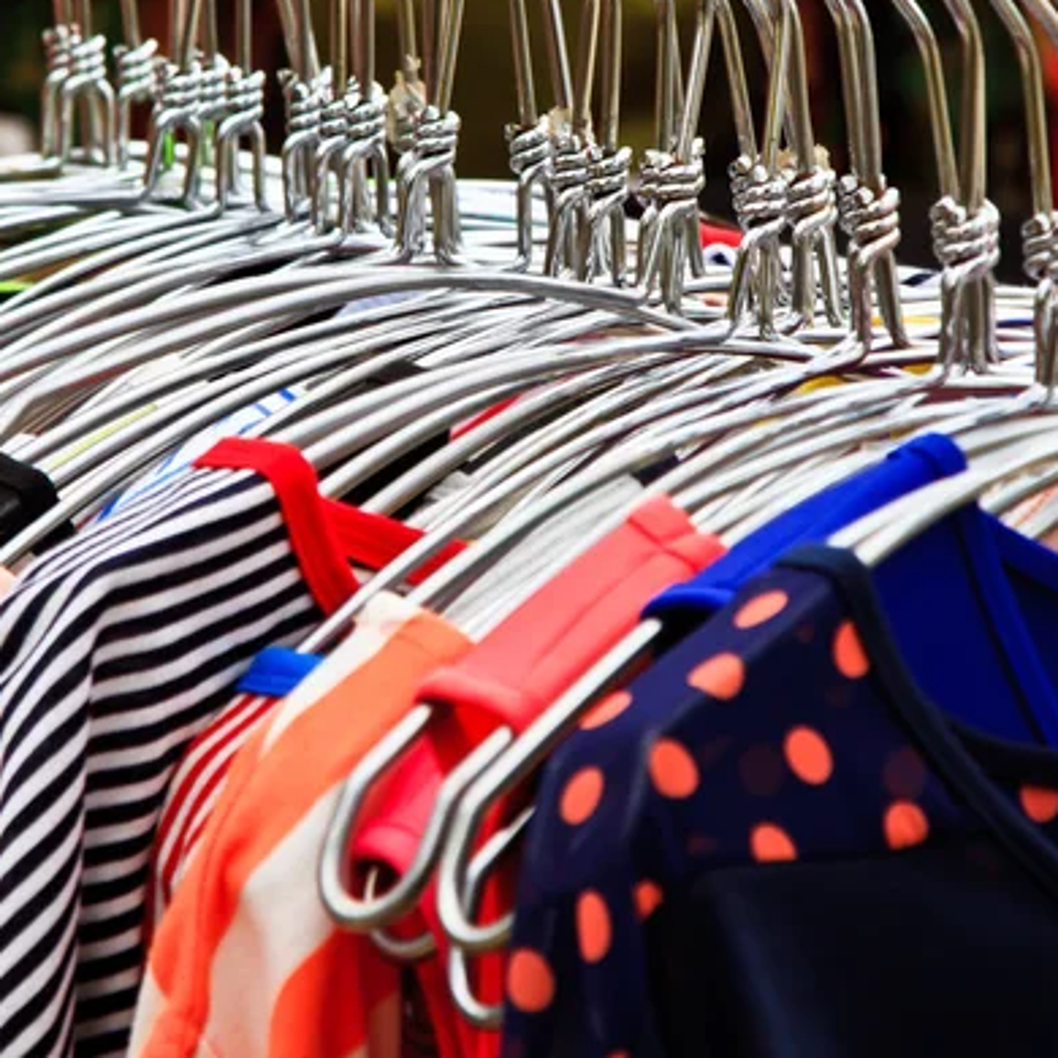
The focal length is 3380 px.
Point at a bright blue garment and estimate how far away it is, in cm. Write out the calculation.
Pixel: (812, 524)
Endpoints: (647, 614), (953, 443)
Span in pixels = √((953 - 647)² + (614 - 443)²) = 351 px
Real span ≈ 7.7 cm
Depth = focal length × real span / span in pixels = 3380 × 7.7 / 351 = 74.1 cm
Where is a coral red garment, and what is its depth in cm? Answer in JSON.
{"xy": [514, 703], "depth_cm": 70.7}
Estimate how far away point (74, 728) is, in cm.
78.2
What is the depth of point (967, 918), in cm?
68.8
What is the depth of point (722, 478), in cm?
81.0
